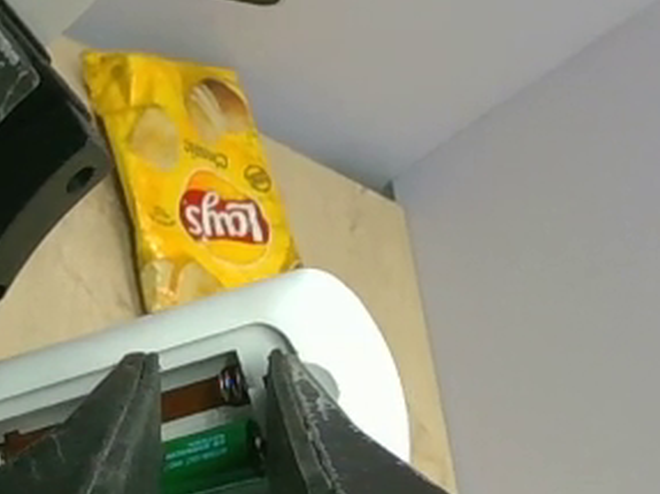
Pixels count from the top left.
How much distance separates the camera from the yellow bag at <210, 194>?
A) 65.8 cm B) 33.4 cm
A)

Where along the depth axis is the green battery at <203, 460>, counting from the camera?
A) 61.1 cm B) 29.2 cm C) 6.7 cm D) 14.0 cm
D)

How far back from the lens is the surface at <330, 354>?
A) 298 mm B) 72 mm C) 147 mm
C)

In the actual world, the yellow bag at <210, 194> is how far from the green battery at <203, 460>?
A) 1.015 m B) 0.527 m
B)

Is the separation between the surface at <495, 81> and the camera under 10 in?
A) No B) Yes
A)

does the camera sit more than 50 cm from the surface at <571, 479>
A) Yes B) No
A)

